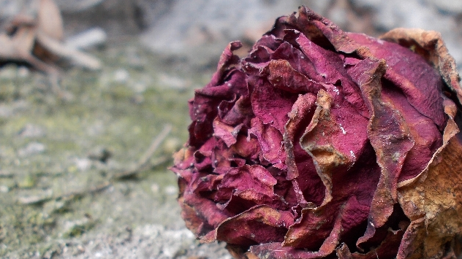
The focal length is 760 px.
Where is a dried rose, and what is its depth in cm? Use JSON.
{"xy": [342, 162], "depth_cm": 9.1}
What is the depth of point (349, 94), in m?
0.094
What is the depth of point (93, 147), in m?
0.141
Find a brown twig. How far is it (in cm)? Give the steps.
Position in the image: (113, 176)
Edges: (21, 203), (170, 130)
Size in pixels = √((170 − 21)² + (203 − 130)²) = 166 px
Physical size ≈ 2.9 cm
Depth = focal length × physical size ÷ size in pixels = 760 × 2.9 ÷ 166 = 13.3 cm
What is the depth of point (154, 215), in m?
0.126
